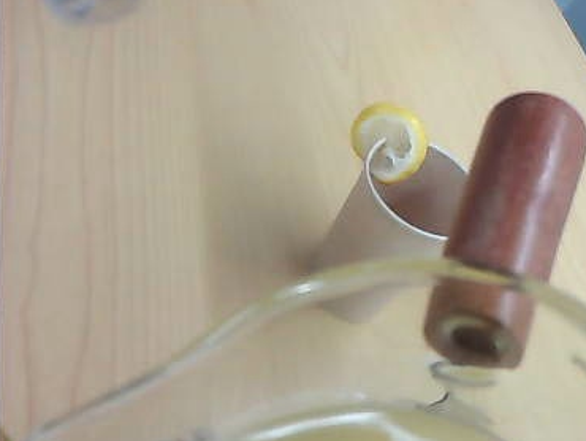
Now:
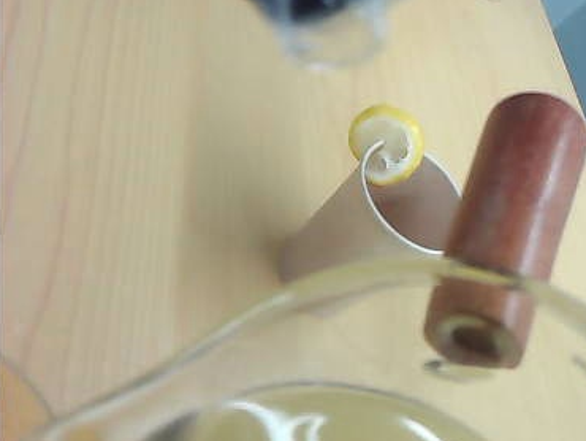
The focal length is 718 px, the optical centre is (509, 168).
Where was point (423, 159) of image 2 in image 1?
[430, 152]
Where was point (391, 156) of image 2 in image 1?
[396, 152]
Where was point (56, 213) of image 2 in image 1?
[81, 262]
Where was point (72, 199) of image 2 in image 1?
[95, 246]
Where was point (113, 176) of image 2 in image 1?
[132, 219]
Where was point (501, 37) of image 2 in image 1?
[504, 20]
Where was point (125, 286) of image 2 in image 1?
[160, 321]
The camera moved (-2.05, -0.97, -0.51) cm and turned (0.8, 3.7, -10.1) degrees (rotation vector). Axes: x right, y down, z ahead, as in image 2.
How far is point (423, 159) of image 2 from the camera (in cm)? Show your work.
Same point in image 1: (430, 152)
Lens distortion: small
Corrected for the turn = (430, 152) rotated by (-0.8, -3.7, 10.1) degrees = (386, 144)
Disparity in x = 386 - 423 = -37 px
Pixels from centre = 386 - 509 = -123 px
Depth = (focal length × move right - pixels from centre × move ahead) / disparity = (718 × (-2.05) - (-123) × (-0.51)) / (-37) = (-1471.9 - 62.73) / (-37) = -1534.63 / (-37) = 41.5 cm
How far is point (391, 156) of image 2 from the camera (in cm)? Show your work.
Same point in image 1: (396, 152)
Lens distortion: small
Corrected for the turn = (396, 152) rotated by (-0.8, -3.7, 10.1) degrees = (352, 138)
Disparity in x = 352 - 391 = -39 px
Pixels from centre = 352 - 509 = -157 px
Depth = (focal length × move right - pixels from centre × move ahead) / disparity = (718 × (-2.05) - (-157) × (-0.51)) / (-39) = (-1471.9 - 80.07) / (-39) = -1551.97 / (-39) = 39.8 cm
